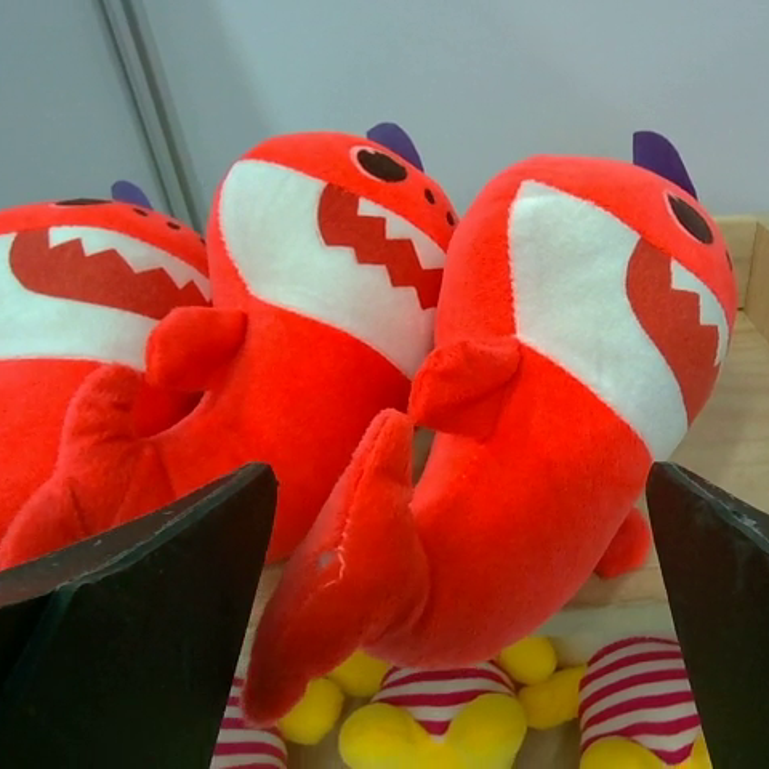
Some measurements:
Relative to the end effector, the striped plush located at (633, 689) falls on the right.
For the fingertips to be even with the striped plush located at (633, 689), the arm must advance one centimetre.
